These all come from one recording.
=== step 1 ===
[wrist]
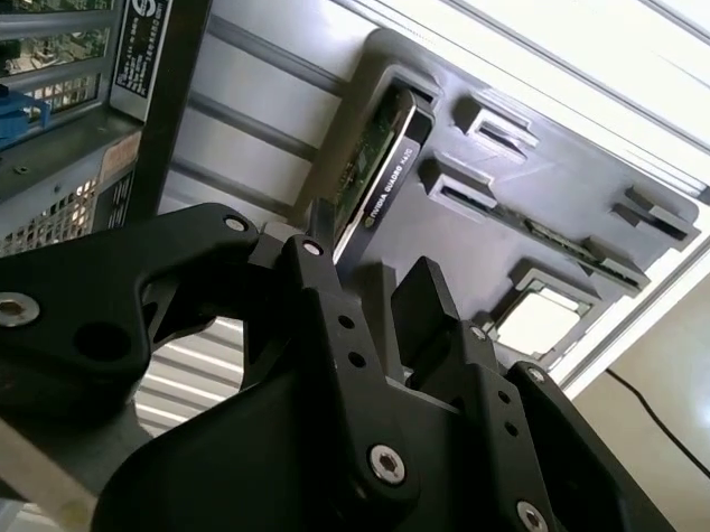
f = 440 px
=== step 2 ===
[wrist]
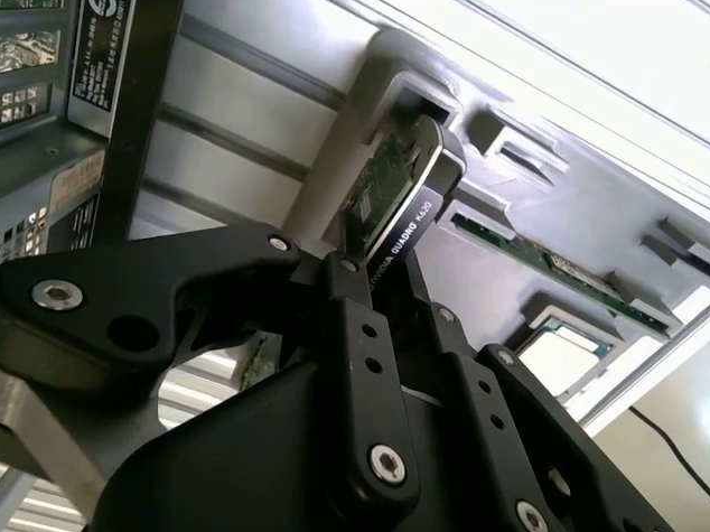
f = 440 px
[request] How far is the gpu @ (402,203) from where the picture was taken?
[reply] The gpu @ (402,203) lies at roughly 134mm from the camera.
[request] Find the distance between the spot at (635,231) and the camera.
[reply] The distance from the camera to the spot at (635,231) is 224mm.
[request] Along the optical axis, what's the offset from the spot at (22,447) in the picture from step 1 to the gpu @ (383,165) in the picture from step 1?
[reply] The distance from the camera to the gpu @ (383,165) in the picture from step 1 exceeds that to the spot at (22,447) in the picture from step 1 by 117mm.
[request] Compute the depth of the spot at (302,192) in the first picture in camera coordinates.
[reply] Seen from the camera, the spot at (302,192) in the first picture lies at a depth of 259mm.
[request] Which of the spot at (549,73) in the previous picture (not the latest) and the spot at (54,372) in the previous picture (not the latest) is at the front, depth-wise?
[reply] Of the two, the spot at (549,73) in the previous picture (not the latest) and the spot at (54,372) in the previous picture (not the latest), the one nearest the camera is the spot at (54,372) in the previous picture (not the latest).
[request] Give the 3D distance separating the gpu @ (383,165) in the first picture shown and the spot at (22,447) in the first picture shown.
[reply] The segment joining the gpu @ (383,165) in the first picture shown and the spot at (22,447) in the first picture shown has a length of 144mm.
